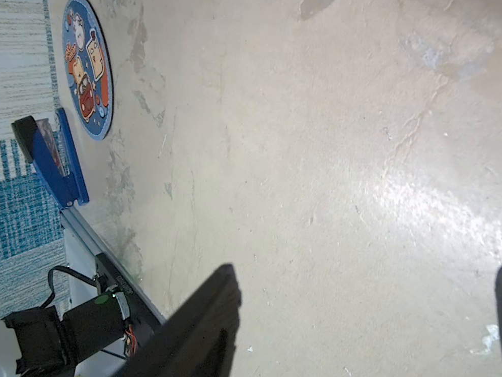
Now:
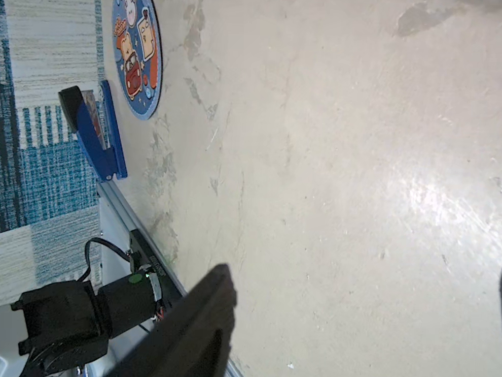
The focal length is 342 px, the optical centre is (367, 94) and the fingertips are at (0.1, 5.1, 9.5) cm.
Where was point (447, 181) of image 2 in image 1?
[351, 139]
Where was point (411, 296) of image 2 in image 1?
[337, 250]
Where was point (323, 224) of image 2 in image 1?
[262, 203]
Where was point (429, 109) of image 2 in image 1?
[331, 79]
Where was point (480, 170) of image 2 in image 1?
[373, 124]
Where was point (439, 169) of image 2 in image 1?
[344, 130]
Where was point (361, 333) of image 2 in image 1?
[303, 297]
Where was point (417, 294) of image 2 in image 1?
[341, 248]
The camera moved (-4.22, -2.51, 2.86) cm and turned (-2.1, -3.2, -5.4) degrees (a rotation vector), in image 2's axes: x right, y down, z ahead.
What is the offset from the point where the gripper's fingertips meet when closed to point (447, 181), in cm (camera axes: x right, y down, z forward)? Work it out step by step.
In image 1: (351, 139)
Lens distortion: small
With the camera's turn undone = (351, 139) rotated by (2.1, 3.2, 5.4) degrees = (367, 125)
Disparity in x = 367 - 447 = -80 px
Pixels from centre = 367 - 367 = 0 px
Depth = (focal length × move right - pixels from centre × move ahead) / disparity = (342 × (-4.22) - 0 × 2.86) / (-80) = (-1443.24 - 0) / (-80) = -1443.24 / (-80) = 18.0 cm
Right of the camera ≈ 4.2 cm
Down from the camera ≈ 4.3 cm
Offset = (right, down, depth) - fingertips = (4.2, 4.3, 18.0) - (0.1, 5.1, 9.5) = (4.1, -0.8, 8.5) cm
If I closed now, would that point be between the fingertips? no
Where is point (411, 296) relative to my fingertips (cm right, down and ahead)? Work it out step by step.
In image 1: (337, 250)
Lens distortion: small
With the camera's turn undone = (337, 250) rotated by (2.1, 3.2, 5.4) degrees = (343, 232)
Disparity in x = 343 - 411 = -68 px
Pixels from centre = 343 - 367 = -24 px
Depth = (focal length × move right - pixels from centre × move ahead) / disparity = (342 × (-4.22) - (-24) × 2.86) / (-68) = (-1443.24 - (-68.64)) / (-68) = -1374.6 / (-68) = 20.2 cm
Right of the camera ≈ 2.6 cm
Down from the camera ≈ 11.2 cm
Offset = (right, down, depth) - fingertips = (2.6, 11.2, 20.2) - (0.1, 5.1, 9.5) = (2.5, 6.1, 10.7) cm
If I closed now, would that point be between the fingertips? no
